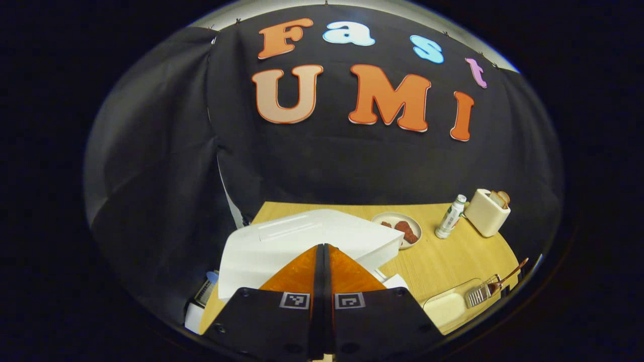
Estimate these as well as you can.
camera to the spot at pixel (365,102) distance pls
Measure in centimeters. 55.5cm
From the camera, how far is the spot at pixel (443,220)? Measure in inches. 17.5in
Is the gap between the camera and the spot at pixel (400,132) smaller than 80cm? yes
